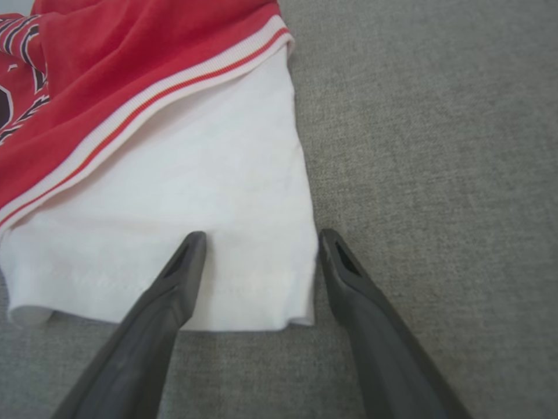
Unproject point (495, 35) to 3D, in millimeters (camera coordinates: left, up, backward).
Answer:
(-78, 63, -102)

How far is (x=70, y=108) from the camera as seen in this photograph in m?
0.118

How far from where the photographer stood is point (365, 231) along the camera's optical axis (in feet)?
0.275

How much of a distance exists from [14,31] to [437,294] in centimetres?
24.7

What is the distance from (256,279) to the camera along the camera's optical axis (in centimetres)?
8.6

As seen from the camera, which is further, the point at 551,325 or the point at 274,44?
the point at 274,44

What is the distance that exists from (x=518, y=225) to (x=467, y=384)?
0.042 meters

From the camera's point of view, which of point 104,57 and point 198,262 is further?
point 104,57

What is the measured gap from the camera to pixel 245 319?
0.081 meters

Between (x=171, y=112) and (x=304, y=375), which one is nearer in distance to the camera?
(x=304, y=375)

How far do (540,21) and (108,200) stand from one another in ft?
0.569

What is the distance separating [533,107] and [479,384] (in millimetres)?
79

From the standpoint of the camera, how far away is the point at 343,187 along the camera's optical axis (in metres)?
0.091

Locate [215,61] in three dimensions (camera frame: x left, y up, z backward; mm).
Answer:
(26, 60, -115)

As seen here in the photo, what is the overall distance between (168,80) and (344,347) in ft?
0.374

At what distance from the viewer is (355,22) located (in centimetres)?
12.2

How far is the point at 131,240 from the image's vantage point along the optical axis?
0.328ft

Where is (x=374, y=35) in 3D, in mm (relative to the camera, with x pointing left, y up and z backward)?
(-39, 71, -117)

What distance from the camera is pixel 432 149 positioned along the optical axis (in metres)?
0.089

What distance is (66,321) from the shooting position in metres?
0.096

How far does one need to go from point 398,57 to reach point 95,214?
130 mm
